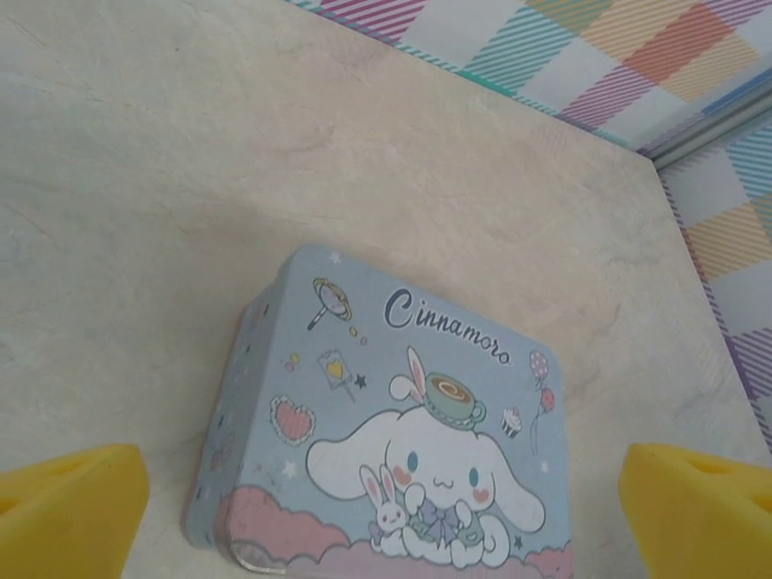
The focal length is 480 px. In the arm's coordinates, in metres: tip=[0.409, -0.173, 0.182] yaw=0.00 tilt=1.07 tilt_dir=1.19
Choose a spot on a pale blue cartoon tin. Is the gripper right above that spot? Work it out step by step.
Pale blue cartoon tin: pixel (387, 434)
Where the gripper would land: (233, 502)
Error right in the picture ≈ 0.061 m
Error up in the picture ≈ 0.028 m
Picture right, in the arm's axes = (cos(yaw), sin(yaw)) = (cos(0.00), sin(0.00)) = (1.000, 0.000)
Picture up, in the arm's axes = (-sin(yaw), cos(yaw)) = (0.000, 1.000)
Move = error right × picture right + error up × picture up = 0.061 × (1.000, 0.000) + 0.028 × (0.000, 1.000) = (0.061, 0.028) m
Goal = tip + move = (0.409, -0.173) + (0.061, 0.028) = (0.470, -0.145) m
Distance to move = √(0.061² + 0.028²) = 0.067 m
Lined up (within 0.02 m)? 0.067 ≥ 0.02, so no
